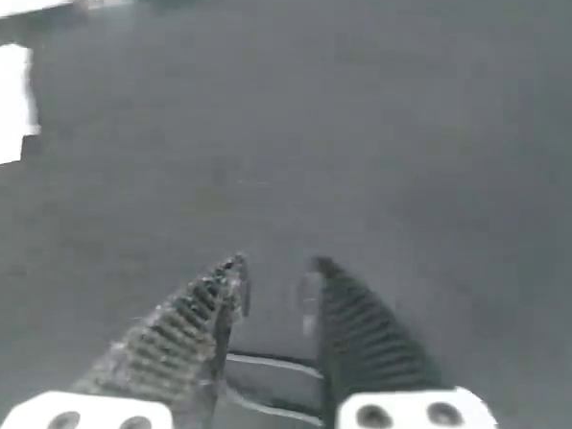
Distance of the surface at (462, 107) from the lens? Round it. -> About 22 cm
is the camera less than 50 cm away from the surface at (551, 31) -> Yep
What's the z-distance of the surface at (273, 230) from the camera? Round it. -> About 23 cm
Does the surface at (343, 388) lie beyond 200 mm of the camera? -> Nope
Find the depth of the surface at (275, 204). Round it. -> About 23 cm
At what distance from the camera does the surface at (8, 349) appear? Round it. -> About 24 cm
